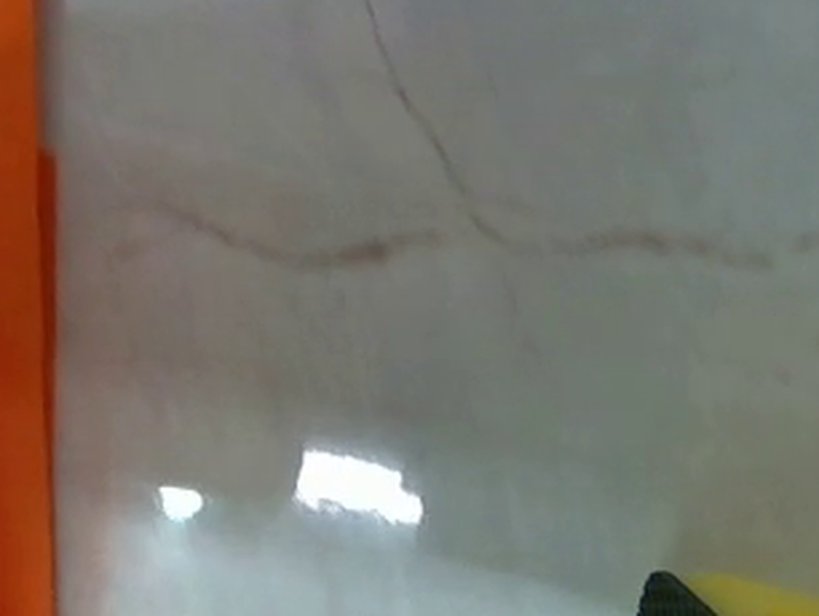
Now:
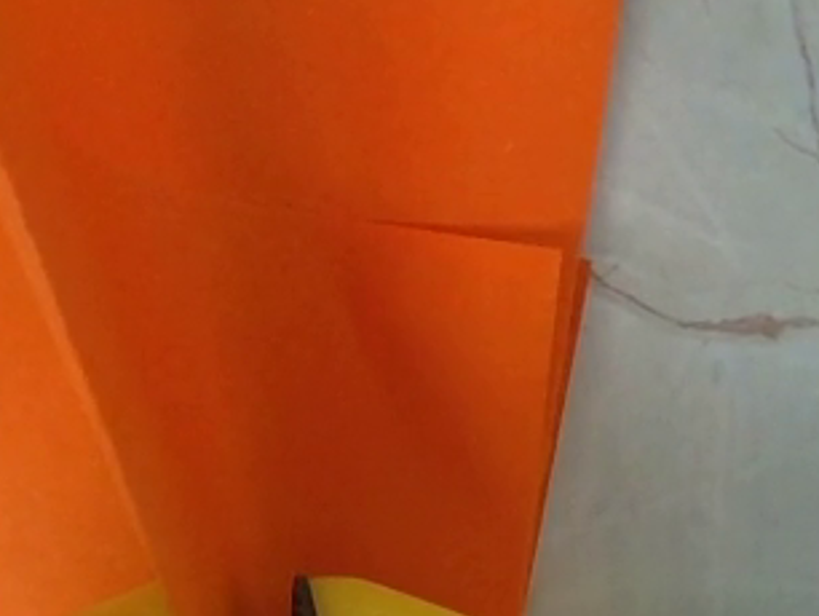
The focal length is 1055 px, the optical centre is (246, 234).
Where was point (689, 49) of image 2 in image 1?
out of view
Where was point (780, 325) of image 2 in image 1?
[386, 246]
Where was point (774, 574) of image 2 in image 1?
[423, 454]
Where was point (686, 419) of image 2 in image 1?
[326, 342]
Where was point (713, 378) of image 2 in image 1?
[340, 304]
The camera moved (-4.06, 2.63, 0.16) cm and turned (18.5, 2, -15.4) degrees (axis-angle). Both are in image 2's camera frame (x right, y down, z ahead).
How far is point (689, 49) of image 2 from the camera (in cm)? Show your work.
Same point in image 1: out of view, so can't triangulate
Estimated depth: about 9.3 cm
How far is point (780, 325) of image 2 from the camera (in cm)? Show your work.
Same point in image 1: (386, 246)
Lens distortion: small
Without the rotation = (386, 246) rotated by (-18.5, -2, 15.4) degrees = (300, 631)
Disparity in x = 300 - 780 = -480 px
Pixels from centre = 300 - 246 = 54 px
Depth = (focal length * move right - pixels from centre * move ahead) / disparity = (1055 * (-4.06) - 54 * 0.16) / (-480) = (-4283.3 - 8.64) / (-480) = -4291.94 / (-480) = 8.9 cm
